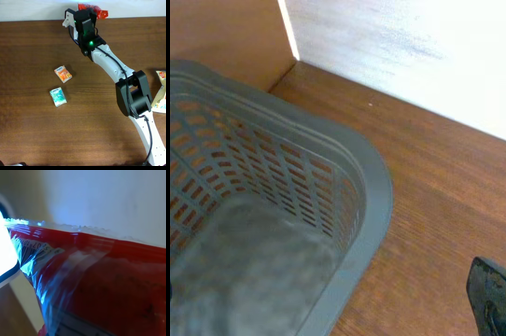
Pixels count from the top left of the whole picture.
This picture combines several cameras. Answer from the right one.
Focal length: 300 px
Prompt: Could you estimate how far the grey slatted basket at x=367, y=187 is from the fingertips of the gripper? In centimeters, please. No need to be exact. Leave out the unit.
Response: 12

